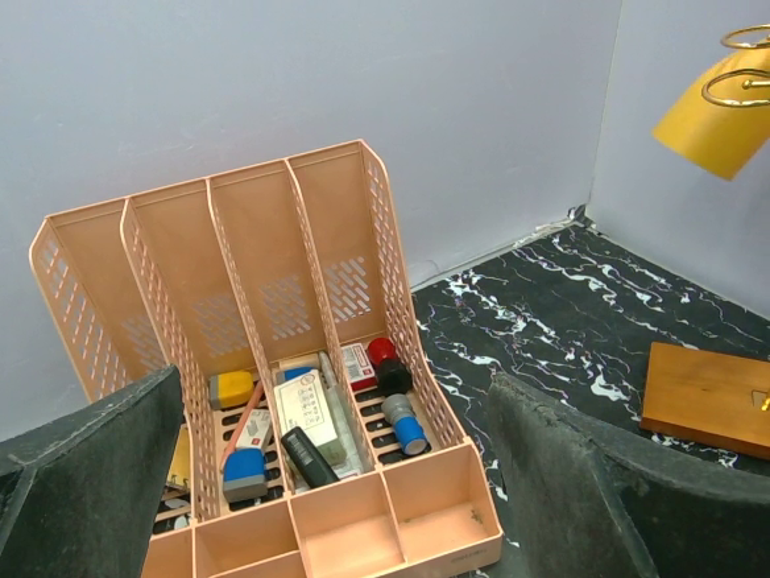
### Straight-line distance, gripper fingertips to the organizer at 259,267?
450 millimeters

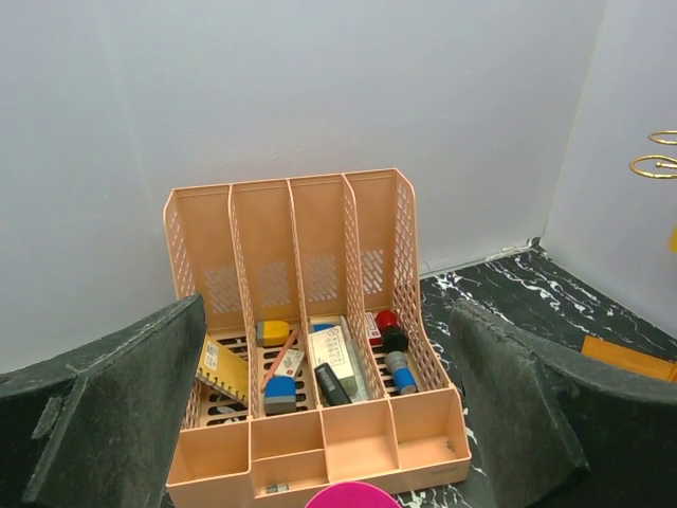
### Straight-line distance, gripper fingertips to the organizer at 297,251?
396 millimeters

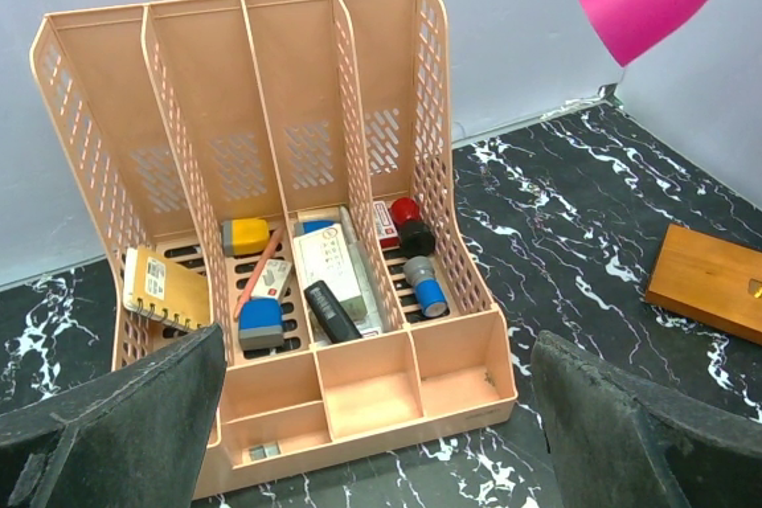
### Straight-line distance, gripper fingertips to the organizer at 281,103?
440 millimeters

